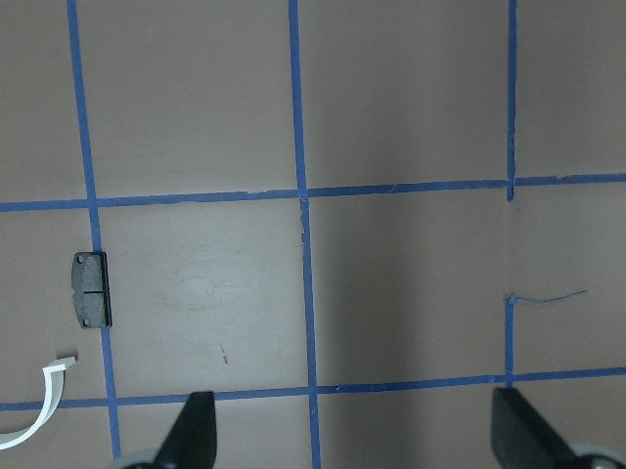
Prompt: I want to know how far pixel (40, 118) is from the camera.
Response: 50.2 centimetres

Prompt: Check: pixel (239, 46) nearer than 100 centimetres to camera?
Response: yes

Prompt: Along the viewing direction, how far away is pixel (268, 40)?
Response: 50.0 centimetres

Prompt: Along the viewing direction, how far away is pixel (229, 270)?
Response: 53.0 centimetres

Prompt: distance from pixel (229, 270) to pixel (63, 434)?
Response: 28.7 centimetres

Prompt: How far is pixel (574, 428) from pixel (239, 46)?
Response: 61.4 centimetres

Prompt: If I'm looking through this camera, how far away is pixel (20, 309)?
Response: 52.6 centimetres

